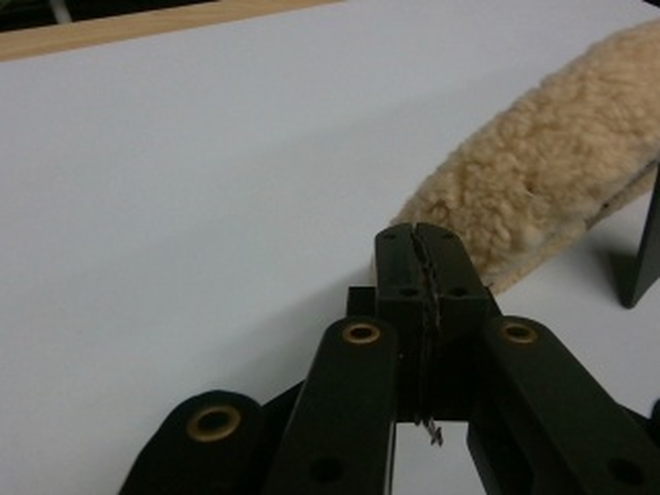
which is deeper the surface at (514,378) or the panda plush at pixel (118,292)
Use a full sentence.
I don't see a panda plush.
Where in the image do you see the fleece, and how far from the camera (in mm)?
(592,133), 87 mm
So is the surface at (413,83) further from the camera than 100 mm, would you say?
yes
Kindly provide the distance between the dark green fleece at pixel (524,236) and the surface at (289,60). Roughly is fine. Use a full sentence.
I don't see a dark green fleece.
